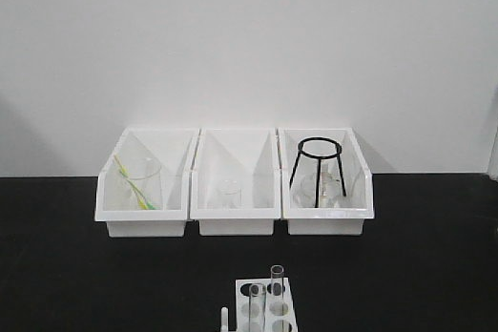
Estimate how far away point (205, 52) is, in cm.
91.0
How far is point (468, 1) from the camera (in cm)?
88.4
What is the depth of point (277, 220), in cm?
79.8
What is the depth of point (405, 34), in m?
0.906
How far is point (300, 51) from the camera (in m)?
0.913
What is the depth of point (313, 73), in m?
0.933
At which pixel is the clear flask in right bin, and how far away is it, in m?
(319, 188), 0.896 m
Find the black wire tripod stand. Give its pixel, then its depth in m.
(320, 147), 0.983 m
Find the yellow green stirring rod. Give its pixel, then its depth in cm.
(143, 199), 90.6 cm
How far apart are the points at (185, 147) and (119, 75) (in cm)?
19.4
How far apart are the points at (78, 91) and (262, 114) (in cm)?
37.5
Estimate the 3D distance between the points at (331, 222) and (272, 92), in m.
0.292
